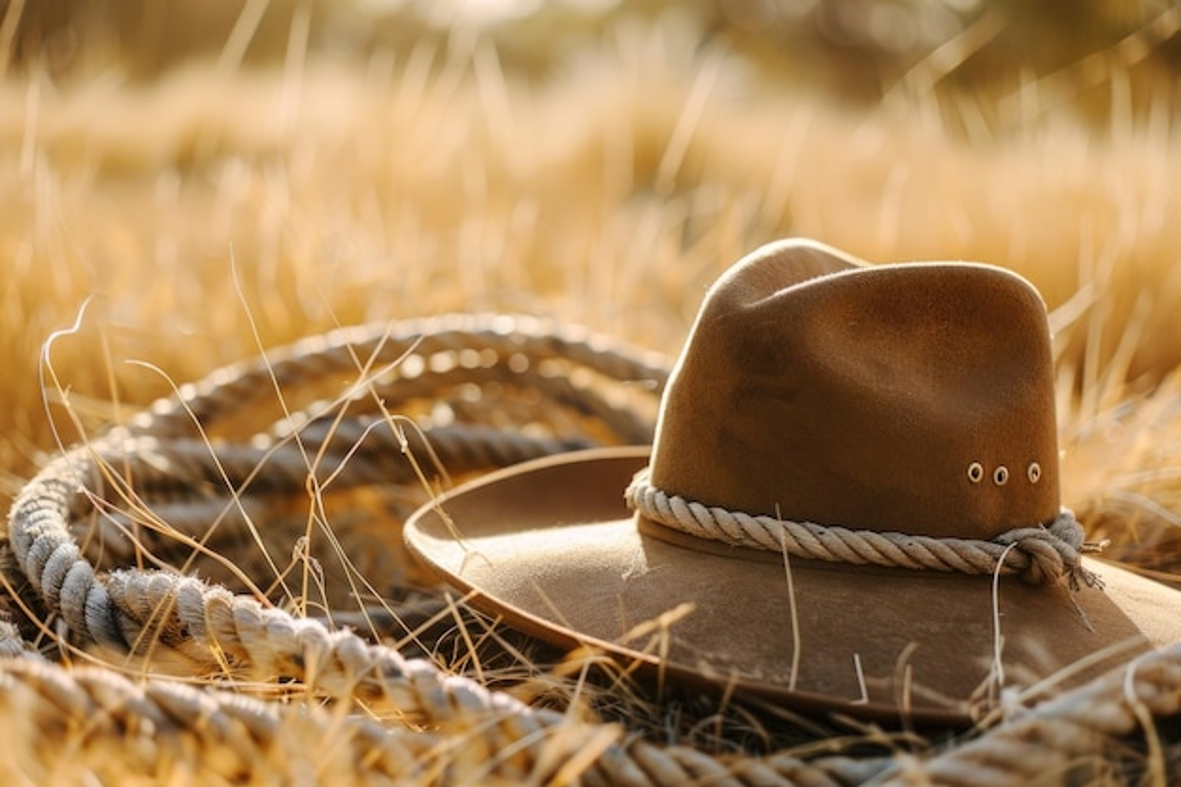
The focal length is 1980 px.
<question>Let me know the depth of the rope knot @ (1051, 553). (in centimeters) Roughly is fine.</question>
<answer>87 cm</answer>
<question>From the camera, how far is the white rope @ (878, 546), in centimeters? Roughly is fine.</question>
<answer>87 cm</answer>
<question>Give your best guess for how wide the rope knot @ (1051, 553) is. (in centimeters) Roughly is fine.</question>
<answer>3 cm</answer>
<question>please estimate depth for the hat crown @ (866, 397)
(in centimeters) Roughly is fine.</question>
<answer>87 cm</answer>
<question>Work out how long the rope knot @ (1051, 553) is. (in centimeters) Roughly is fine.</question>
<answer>5 cm</answer>
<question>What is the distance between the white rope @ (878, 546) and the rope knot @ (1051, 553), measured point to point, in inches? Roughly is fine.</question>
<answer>3 in</answer>
